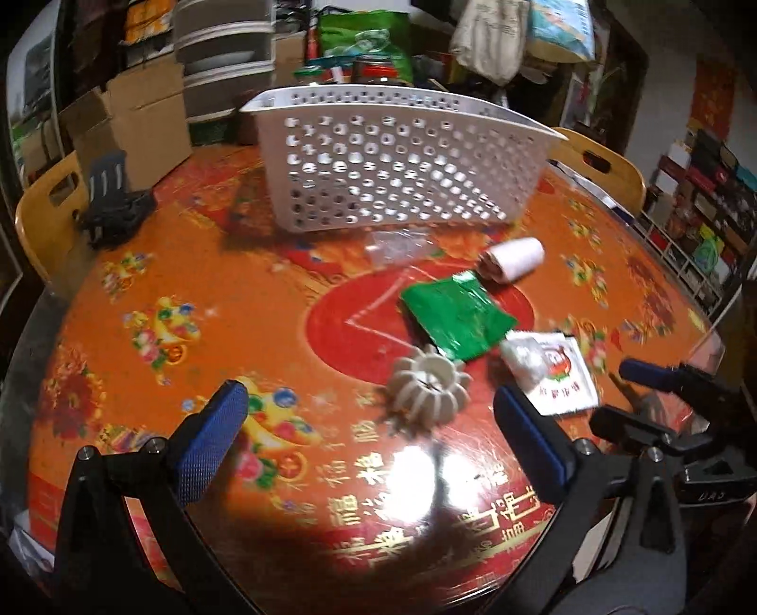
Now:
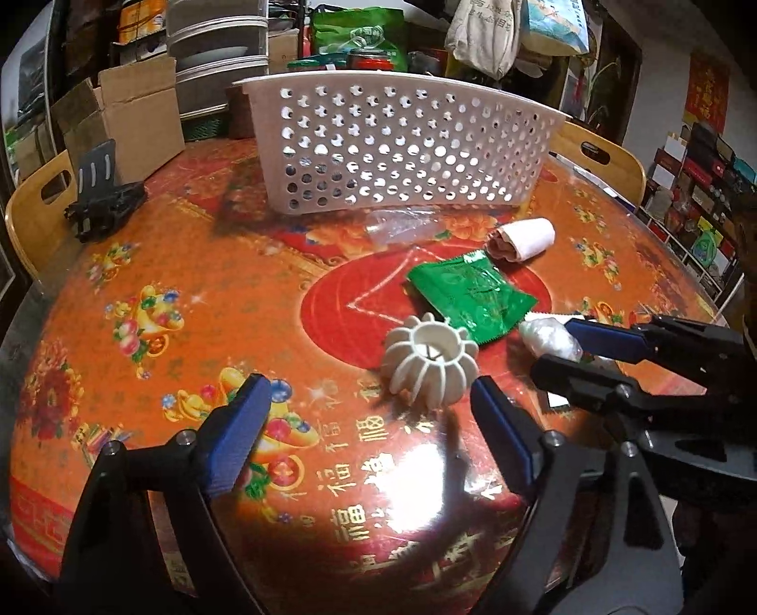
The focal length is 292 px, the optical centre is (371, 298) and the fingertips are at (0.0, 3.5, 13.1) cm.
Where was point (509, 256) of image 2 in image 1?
[496, 277]
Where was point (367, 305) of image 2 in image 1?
[364, 322]
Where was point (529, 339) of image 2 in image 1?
[507, 358]
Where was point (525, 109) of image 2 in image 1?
[519, 132]
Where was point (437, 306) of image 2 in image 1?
[425, 326]
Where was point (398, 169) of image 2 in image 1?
[396, 191]
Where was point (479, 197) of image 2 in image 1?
[473, 216]
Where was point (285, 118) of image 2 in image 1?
[290, 145]
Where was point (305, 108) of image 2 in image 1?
[308, 136]
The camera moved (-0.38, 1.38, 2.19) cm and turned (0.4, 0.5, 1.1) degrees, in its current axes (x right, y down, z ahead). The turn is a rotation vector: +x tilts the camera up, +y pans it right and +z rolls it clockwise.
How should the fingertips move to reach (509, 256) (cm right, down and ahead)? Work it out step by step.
Same point in image 1: (496, 277)
Lens distortion: too large to triangulate
Estimated depth ≈ 20.0 cm
Right of the camera ≈ 10.4 cm
Down from the camera ≈ -3.2 cm
Offset = (right, down, depth) − fingertips = (10.4, -3.2, 20.0) − (0.0, 3.5, 13.1) = (10.4, -6.7, 6.9) cm
Would the fingertips close on that exact spot? no
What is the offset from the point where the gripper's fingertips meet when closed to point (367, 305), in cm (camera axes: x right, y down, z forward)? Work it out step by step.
Same point in image 1: (364, 322)
Lens distortion: small
With the camera's turn undone = (364, 322) rotated by (-0.4, -0.5, -1.1) degrees = (362, 324)
Parallax in y = 324 − 305 = 19 px
Pixels from centre = 324 − 298 = 26 px
Depth = (focal length × move down − pixels from centre × move ahead) / parallax = (292 × 1.38 − 26 × 2.19) / 19 = (402.96 − 56.94) / 19 = 346.02 / 19 = 18.2 cm
Right of the camera = (x − centre x) × depth / focal length = (367 − 371) × 18.2 / 292 = -0.2 cm
Down from the camera = (y − centre y) × depth / focal length = (305 − 298) × 18.2 / 292 = 0.4 cm
Offset = (right, down, depth) − fingertips = (-0.2, 0.4, 18.2) − (0.0, 3.5, 13.1) = (-0.2, -3.1, 5.1) cm
Would the fingertips close on that exact spot? no
